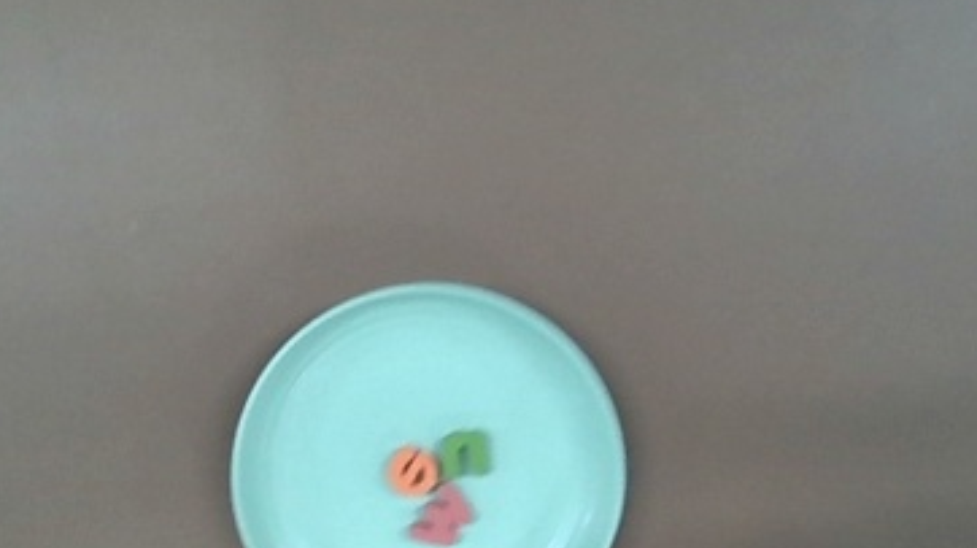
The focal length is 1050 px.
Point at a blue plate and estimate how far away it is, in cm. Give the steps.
Location: (427, 360)
Edges: (233, 475), (624, 475)
Apparent size = 624 − 233 = 391 px
True size ≈ 19.9 cm
Distance = focal length × true size / apparent size = 1050 × 19.9 / 391 = 53.4 cm
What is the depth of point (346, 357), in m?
0.537
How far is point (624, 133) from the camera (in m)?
0.523
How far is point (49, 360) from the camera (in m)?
0.551
